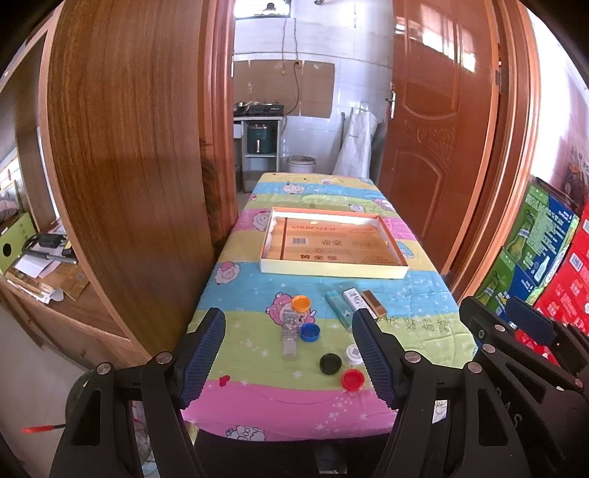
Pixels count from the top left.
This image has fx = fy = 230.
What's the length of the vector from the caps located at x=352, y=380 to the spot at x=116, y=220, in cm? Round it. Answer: 34 centimetres
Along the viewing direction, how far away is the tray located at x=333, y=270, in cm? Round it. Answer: 43 centimetres
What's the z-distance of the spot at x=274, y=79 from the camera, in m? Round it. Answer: 1.87 metres
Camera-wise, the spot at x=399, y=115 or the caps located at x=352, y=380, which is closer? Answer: the caps located at x=352, y=380
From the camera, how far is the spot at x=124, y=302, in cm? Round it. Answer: 18 centimetres
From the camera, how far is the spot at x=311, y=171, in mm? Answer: 2100 millimetres
